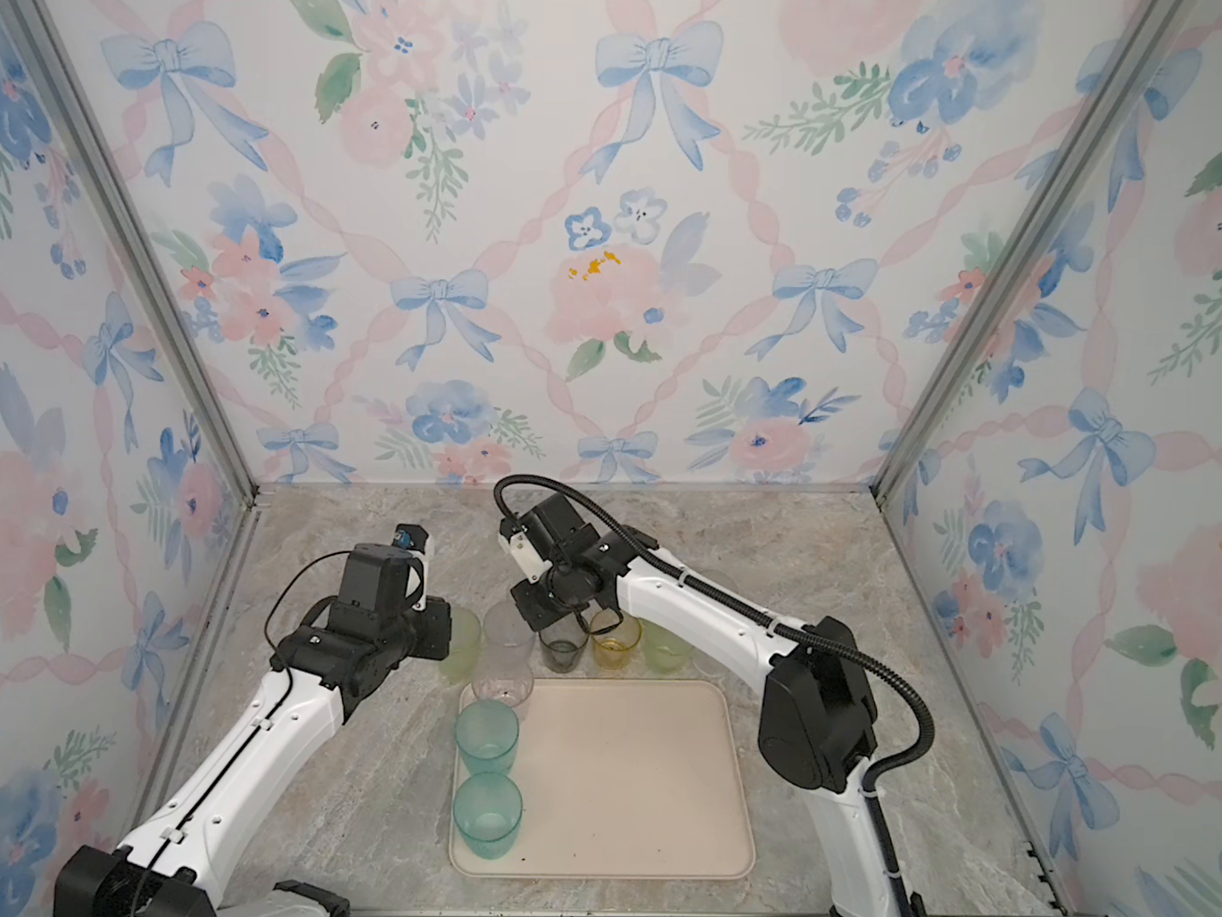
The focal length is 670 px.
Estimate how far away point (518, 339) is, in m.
1.06
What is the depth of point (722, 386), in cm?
113.3
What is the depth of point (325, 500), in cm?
123.3
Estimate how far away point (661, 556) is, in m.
0.67
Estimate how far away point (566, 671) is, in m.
0.99
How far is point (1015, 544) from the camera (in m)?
0.95
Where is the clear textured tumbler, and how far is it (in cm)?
(507, 678), 95.6 cm
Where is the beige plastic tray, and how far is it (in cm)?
(643, 781), 89.0 cm
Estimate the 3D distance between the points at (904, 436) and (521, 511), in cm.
69.5
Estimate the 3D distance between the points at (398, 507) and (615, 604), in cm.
64.0
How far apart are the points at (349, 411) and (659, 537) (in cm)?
58.7
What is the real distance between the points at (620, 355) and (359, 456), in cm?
50.9
